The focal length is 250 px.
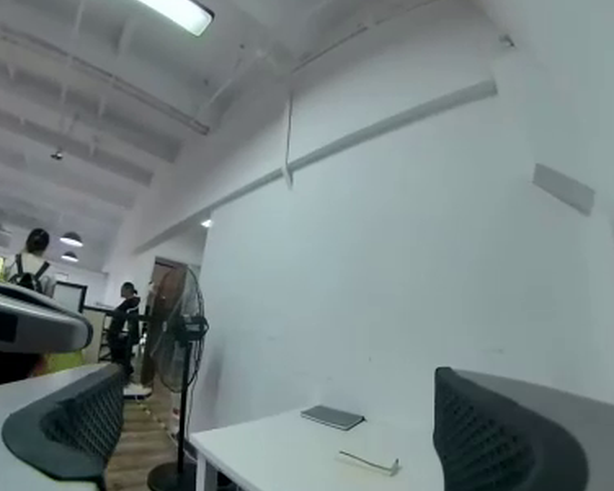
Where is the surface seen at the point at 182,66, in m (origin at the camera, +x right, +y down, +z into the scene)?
(-1.379, -2.120, 2.276)

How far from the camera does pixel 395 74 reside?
1336 mm

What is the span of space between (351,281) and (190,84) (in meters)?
3.048

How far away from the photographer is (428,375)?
859 mm

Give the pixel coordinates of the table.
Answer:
(298, 488)

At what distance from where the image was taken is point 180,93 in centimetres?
259.9

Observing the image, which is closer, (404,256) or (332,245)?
(404,256)

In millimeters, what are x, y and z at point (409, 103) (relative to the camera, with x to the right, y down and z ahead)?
(571, -764, 1225)

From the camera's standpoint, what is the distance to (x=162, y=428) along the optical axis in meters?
1.965

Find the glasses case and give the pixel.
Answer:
(333, 420)

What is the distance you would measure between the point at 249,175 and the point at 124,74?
2.115 m

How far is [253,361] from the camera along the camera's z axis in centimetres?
144.6

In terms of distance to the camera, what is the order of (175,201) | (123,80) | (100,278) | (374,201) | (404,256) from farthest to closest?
1. (100,278)
2. (175,201)
3. (123,80)
4. (374,201)
5. (404,256)

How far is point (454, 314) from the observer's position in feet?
2.889

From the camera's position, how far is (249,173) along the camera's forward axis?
2.051 m

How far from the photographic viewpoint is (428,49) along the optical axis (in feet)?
4.009

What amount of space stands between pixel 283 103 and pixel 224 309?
72.90 inches

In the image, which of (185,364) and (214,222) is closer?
(185,364)

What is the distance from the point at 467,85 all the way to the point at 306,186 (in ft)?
3.571
